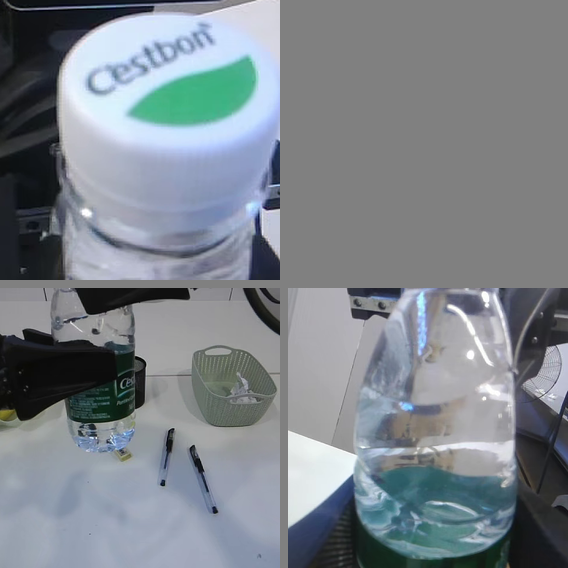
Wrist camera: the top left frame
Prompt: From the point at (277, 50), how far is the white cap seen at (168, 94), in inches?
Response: 27 inches or so.

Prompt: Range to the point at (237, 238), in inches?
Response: 4 inches from the camera.

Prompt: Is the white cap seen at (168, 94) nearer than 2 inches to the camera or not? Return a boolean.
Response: False

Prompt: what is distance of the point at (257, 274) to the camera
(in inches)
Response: Its depth is about 4 inches.

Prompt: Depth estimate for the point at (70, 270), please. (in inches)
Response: 4 inches, roughly.

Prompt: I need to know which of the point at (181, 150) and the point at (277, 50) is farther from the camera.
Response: The point at (277, 50) is further.

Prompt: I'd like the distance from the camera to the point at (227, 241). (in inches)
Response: 4 inches.

